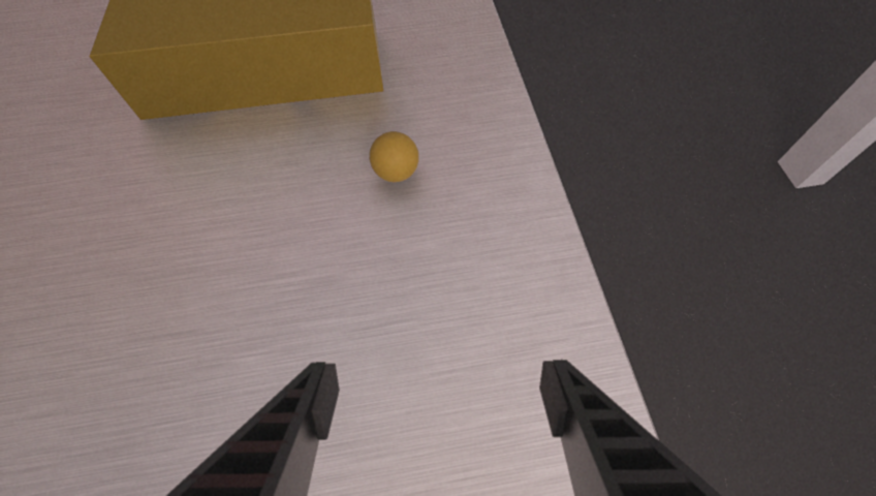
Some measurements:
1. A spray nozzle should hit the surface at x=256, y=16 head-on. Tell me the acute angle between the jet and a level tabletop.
90 deg
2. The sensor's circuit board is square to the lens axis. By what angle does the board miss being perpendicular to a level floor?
61 deg
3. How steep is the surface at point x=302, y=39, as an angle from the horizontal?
90 deg
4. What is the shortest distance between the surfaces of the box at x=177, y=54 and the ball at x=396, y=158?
3 inches
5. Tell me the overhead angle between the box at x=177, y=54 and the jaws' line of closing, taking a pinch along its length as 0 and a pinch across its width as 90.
8 deg
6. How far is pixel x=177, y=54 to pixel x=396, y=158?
8 inches
